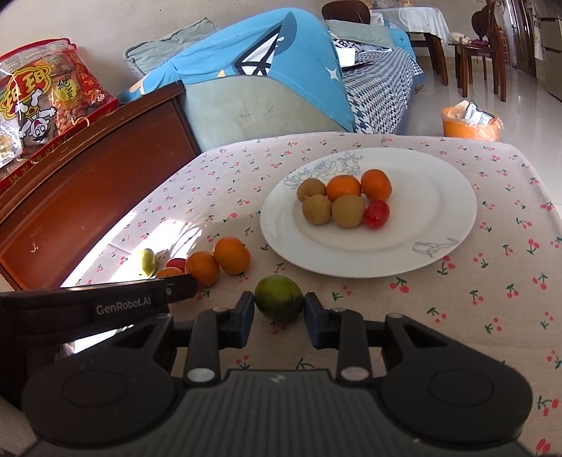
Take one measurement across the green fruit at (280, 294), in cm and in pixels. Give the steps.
Actual span ≈ 2.5 cm
Edges: (266, 316), (291, 280)
Span in the image = √((291 - 266)² + (316 - 280)²) = 44 px
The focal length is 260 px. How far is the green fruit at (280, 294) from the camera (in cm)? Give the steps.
Distance from the camera = focal length · actual span / span in the image = 260 · 2.5 / 44 = 14.8 cm
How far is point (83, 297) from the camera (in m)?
0.07
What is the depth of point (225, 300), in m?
0.20
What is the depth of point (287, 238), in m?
0.22
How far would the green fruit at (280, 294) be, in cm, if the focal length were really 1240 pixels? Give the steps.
Distance from the camera = focal length · actual span / span in the image = 1240 · 2.5 / 44 = 70.5 cm
